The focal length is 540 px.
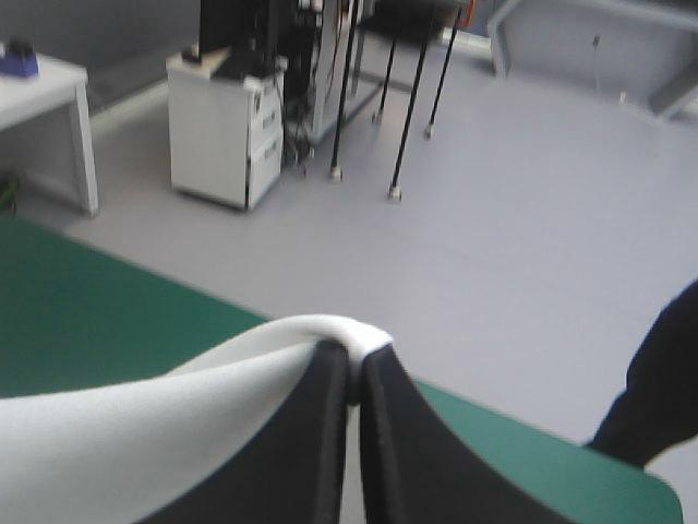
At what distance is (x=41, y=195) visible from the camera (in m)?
2.385

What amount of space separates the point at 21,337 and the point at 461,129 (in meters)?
3.353

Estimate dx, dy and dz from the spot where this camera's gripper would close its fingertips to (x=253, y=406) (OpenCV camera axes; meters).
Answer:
(-0.023, 0.007, 0.003)

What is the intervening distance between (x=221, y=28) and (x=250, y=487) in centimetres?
220.3

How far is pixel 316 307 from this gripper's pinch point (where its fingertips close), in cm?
197.3

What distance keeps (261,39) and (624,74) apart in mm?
2913

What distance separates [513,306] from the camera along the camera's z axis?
2.262 metres

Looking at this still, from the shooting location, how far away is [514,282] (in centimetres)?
240.8

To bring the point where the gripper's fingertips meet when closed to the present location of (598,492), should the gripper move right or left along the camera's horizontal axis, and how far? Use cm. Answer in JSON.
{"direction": "right", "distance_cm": 34.4}

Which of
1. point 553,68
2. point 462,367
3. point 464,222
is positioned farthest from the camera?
point 553,68

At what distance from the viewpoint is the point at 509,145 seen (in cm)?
366.7

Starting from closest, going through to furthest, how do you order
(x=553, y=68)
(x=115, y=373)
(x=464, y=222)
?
(x=115, y=373) → (x=464, y=222) → (x=553, y=68)

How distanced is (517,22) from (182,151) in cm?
275.2

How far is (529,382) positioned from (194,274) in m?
1.318

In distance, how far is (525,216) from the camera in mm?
2905

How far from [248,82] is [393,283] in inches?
39.46

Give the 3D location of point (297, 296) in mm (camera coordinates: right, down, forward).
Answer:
(-199, 234, 2112)

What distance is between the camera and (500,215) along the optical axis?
2.877m

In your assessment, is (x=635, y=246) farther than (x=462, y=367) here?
Yes

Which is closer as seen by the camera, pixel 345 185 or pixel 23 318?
pixel 23 318

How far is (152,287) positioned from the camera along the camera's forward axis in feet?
3.036

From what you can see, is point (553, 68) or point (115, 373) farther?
point (553, 68)

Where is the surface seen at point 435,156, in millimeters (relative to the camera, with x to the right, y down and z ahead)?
(544, -497, 3343)

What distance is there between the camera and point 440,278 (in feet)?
7.680

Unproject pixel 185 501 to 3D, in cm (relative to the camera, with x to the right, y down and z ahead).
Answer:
(-1.9, 3.0, 6.2)

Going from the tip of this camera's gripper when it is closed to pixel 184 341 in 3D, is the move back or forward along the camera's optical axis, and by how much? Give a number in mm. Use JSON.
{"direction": "forward", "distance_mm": 717}

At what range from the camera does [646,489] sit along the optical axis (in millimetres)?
769
